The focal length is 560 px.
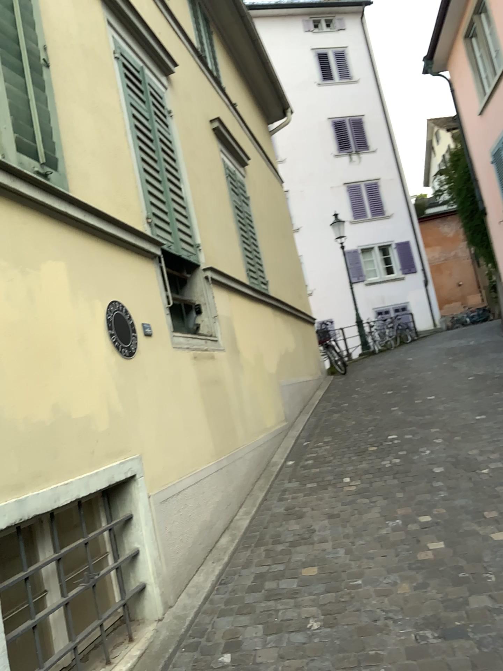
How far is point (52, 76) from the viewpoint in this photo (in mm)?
3125

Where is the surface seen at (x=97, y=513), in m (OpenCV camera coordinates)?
(-0.80, 0.93, 2.89)

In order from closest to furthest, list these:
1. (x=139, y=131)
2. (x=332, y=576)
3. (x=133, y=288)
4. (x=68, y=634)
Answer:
(x=68, y=634)
(x=332, y=576)
(x=133, y=288)
(x=139, y=131)

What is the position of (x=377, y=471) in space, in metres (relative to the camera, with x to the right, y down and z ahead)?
(1.02, 1.12, 4.56)

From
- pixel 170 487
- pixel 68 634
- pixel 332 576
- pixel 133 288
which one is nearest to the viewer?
pixel 68 634

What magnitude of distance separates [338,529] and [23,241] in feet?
8.31

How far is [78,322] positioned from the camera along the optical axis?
9.27ft

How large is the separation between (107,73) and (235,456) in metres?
3.04

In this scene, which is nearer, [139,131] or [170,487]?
[170,487]

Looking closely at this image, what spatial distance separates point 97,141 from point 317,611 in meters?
2.99

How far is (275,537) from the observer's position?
3670 mm

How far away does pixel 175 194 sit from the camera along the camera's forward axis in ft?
16.4

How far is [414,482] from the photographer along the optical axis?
4156 mm

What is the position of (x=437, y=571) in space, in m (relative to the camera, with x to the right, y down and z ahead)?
(0.93, 1.20, 2.83)

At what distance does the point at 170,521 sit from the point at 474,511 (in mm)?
1855

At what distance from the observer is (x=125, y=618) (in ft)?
9.09

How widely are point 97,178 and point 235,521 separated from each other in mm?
2540

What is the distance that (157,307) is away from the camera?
3.85m

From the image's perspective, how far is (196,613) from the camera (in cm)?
292

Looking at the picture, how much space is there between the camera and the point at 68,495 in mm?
2371

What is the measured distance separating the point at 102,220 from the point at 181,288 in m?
1.48

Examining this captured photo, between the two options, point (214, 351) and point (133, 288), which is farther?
point (214, 351)

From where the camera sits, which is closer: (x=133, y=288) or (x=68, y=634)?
(x=68, y=634)
